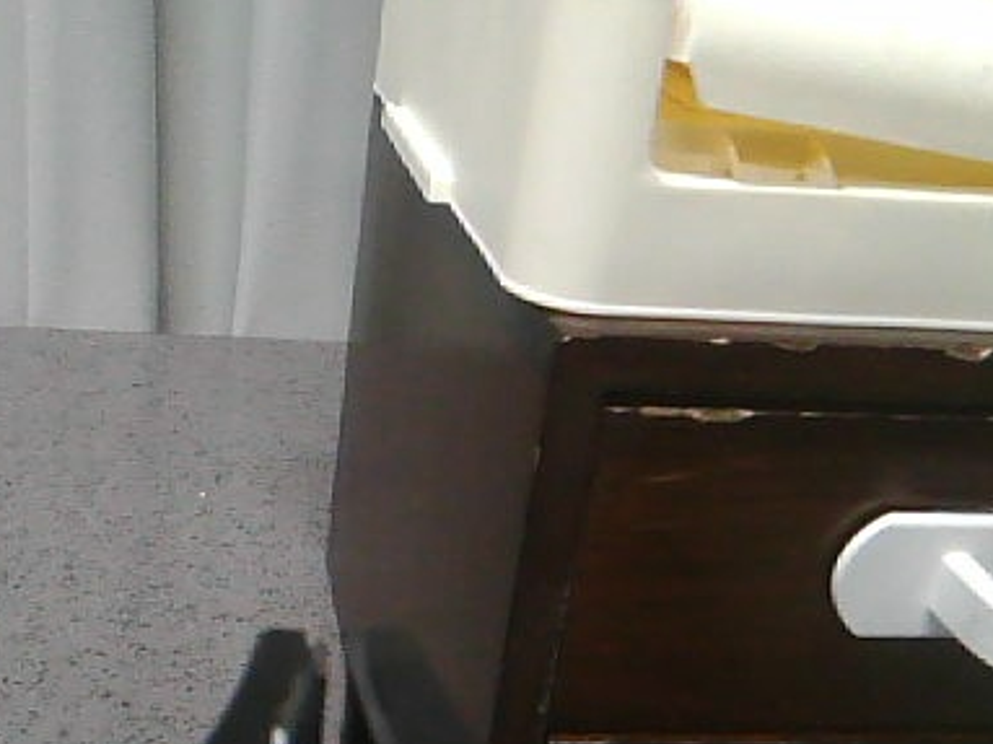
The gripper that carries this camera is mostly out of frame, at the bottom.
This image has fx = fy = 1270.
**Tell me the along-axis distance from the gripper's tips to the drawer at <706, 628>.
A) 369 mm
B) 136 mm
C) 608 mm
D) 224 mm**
B)

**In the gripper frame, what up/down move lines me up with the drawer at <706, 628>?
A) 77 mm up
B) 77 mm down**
B)

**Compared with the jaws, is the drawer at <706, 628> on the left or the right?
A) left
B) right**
B)

